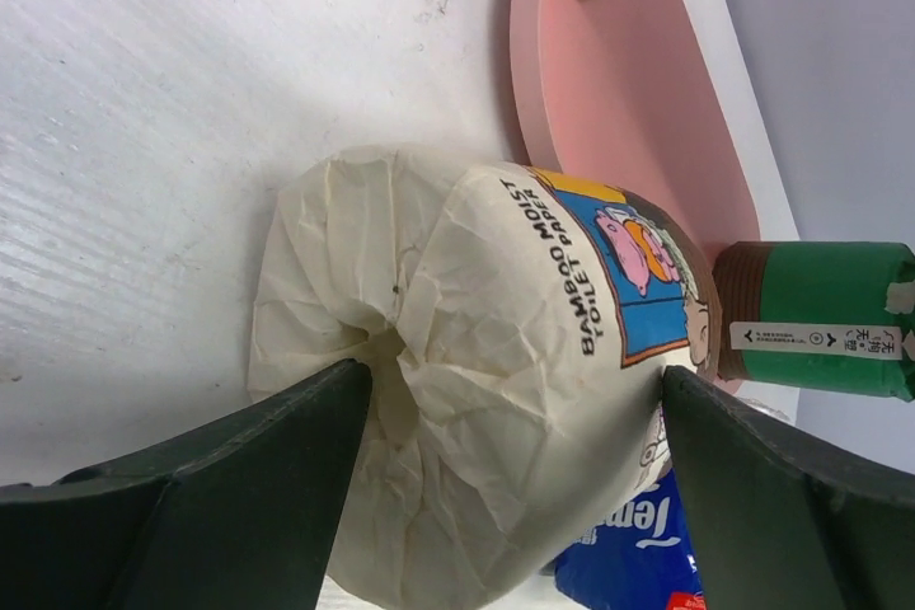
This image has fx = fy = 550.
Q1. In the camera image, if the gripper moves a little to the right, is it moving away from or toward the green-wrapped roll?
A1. toward

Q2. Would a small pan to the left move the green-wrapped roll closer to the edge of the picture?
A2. yes

